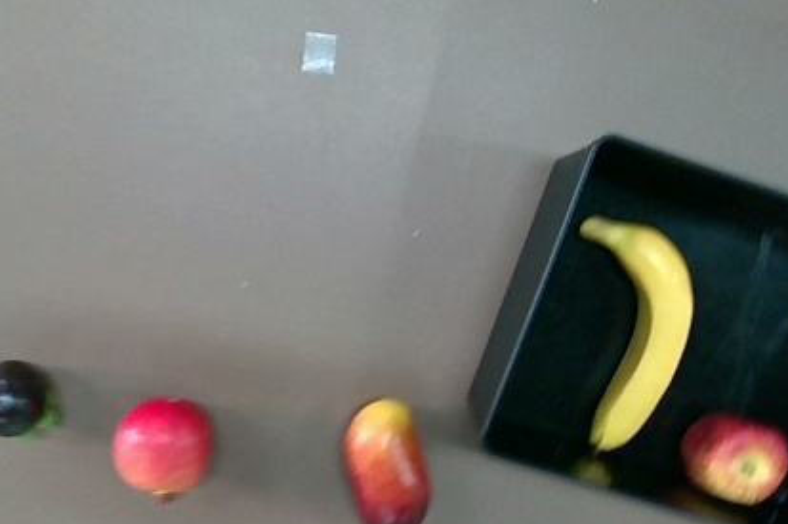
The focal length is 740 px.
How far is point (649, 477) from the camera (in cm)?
61.9
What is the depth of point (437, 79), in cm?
57.6
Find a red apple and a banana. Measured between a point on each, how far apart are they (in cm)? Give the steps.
Red apple: at (737, 458), depth ≈ 58.2 cm
Banana: at (647, 256), depth ≈ 57.2 cm
Offset in the image plane ≈ 17.7 cm
Depth offset = 58.2 − 57.2 = 1.0 cm
Distance = √(offset in the image plane² + depth offset²) = √(17.7² + 1.0²) = 17.7 cm
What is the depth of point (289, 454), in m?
0.64
